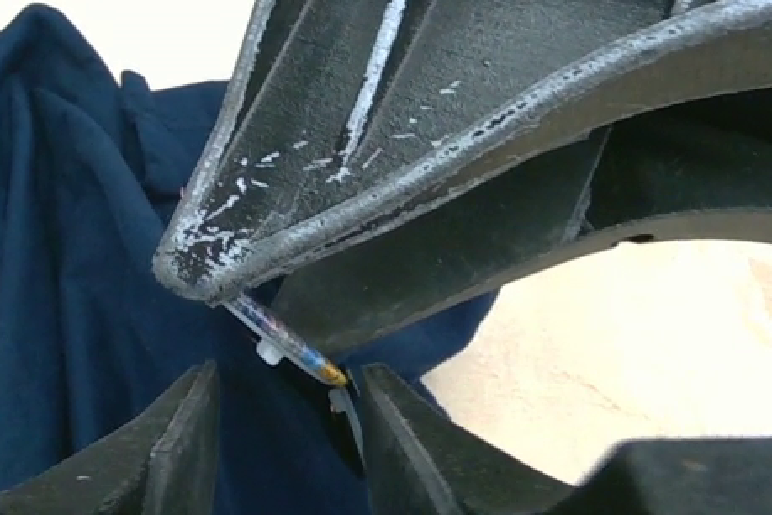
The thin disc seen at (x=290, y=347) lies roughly 0.9 centimetres from the fingertips.
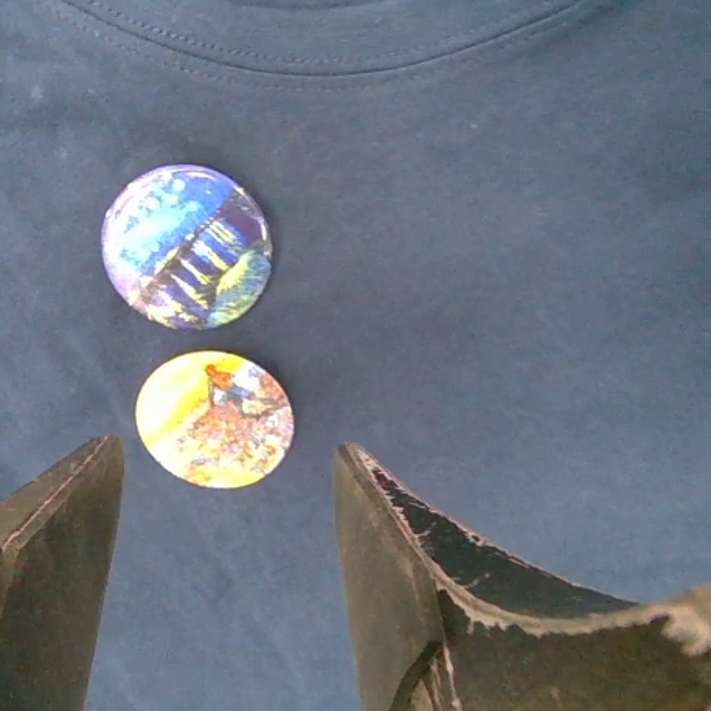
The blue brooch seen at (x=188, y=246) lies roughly 5.5 centimetres from the fingertips.
